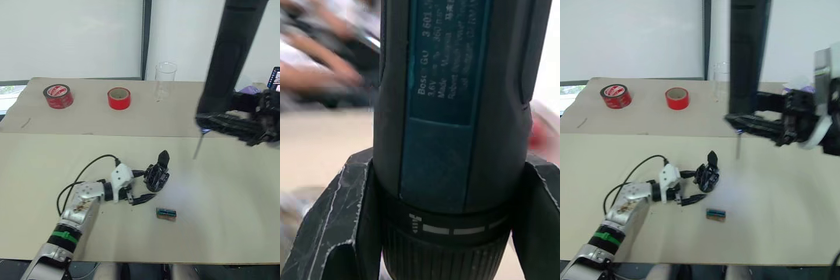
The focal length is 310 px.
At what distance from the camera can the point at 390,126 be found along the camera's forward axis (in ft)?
0.217

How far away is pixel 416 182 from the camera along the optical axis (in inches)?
2.67

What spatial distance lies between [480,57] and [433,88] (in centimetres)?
1.1

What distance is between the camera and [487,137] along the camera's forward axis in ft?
0.203

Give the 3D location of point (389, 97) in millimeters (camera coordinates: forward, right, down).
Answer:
(64, -6, -9)

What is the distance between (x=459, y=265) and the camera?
0.078 m

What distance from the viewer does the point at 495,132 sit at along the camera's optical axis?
6.2 cm

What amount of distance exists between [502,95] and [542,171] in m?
0.025

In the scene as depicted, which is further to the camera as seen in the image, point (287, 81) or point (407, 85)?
point (287, 81)

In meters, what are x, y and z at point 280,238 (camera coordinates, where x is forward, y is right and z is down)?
(0.341, -0.152, 0.107)

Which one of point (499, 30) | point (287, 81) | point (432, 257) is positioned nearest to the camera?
point (499, 30)

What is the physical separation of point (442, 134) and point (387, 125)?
0.012 m

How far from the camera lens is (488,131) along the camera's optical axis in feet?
0.202

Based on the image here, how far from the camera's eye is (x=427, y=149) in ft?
0.210

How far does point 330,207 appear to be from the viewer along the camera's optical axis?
0.211 feet

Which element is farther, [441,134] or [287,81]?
[287,81]

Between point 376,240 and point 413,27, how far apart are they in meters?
0.051

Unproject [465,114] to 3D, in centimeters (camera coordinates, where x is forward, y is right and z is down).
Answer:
(6.0, 0.9, -0.5)

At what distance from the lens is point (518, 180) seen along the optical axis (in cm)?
7.4

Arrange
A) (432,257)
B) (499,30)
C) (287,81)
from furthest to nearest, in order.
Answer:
(287,81) > (432,257) > (499,30)

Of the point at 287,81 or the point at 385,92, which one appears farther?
the point at 287,81

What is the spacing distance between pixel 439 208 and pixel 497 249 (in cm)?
2.4
